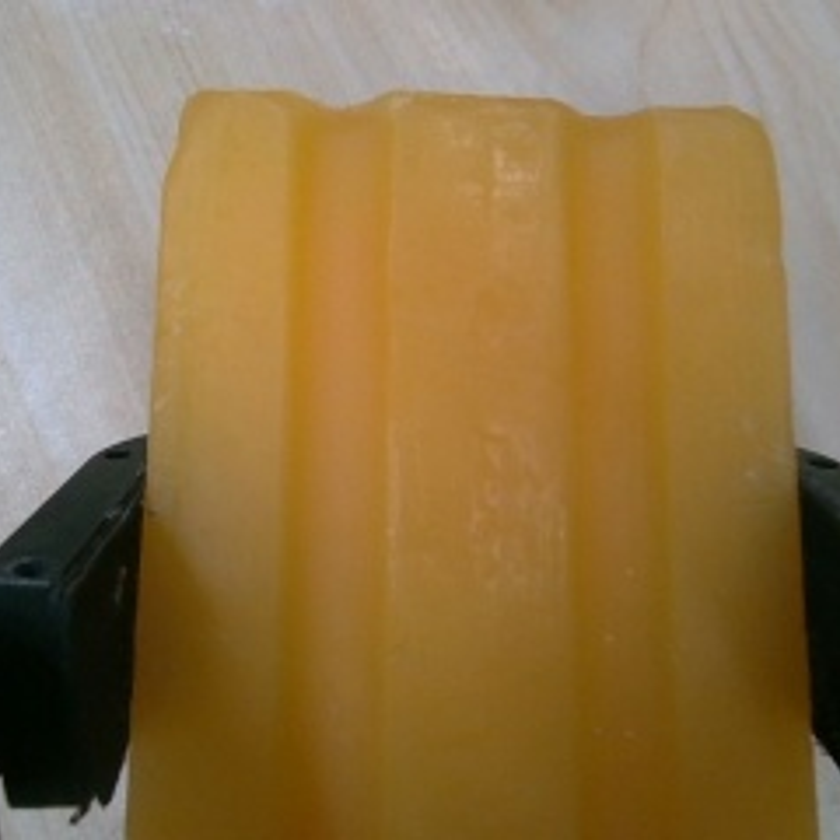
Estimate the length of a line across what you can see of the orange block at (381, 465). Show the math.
Physical size: about 6.6 cm
Opposite edges: (148, 465), (792, 465)
Size in pixels = 792 - 148 = 644 px
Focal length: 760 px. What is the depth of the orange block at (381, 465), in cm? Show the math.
Distance from the camera = focal length * physical size / size in pixels = 760 * 6.6 / 644 = 7.8 cm
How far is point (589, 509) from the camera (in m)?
0.076
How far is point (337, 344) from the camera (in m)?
0.077
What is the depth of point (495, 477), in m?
0.075
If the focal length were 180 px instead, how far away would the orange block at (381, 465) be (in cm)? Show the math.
Distance from the camera = focal length * physical size / size in pixels = 180 * 6.6 / 644 = 1.8 cm
